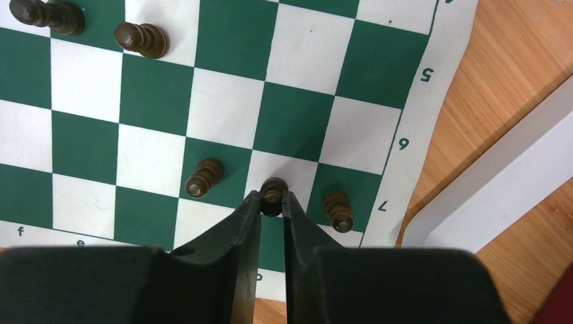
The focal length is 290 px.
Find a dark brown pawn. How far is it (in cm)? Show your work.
Pixel: (142, 38)
Opposite edges: (116, 28), (168, 47)
Span in pixels = sqrt((168 - 116)^2 + (47 - 28)^2) = 55 px
Physical span: about 2.5 cm
Distance from the camera = focal length * physical span / span in pixels = 290 * 2.5 / 55 = 13.2 cm
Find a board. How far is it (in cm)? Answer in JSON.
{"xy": [293, 90], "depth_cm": 15.0}
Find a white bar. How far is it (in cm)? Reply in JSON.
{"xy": [524, 168], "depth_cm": 14.0}
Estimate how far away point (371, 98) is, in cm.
15.1
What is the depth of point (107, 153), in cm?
16.2
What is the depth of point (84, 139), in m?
0.160
